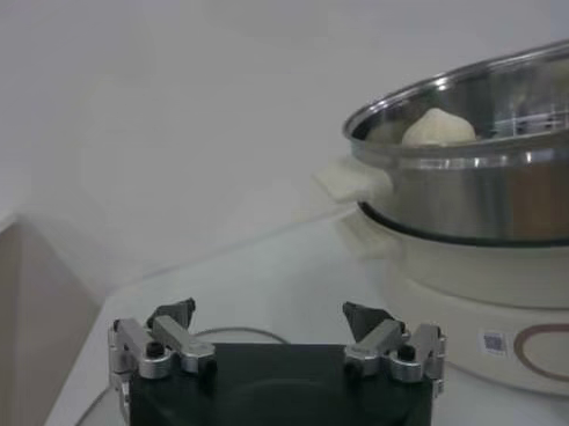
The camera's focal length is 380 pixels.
Where along the depth axis is point (216, 394), counting from the camera? Roughly is fine.
Answer: Maybe 134 mm.
Find the depth of point (535, 366). Roughly is fine.
Answer: That's 302 mm.
Depth estimate for point (468, 398), please. Roughly is fine.
Answer: Maybe 331 mm.
Estimate the distance from the camera to point (502, 338). Roughly is fine.
Answer: Point (502, 338) sits about 305 mm away.
Looking at this photo, would you say point (421, 292) is nearer to the camera than point (191, 258)? Return a boolean.
Answer: True
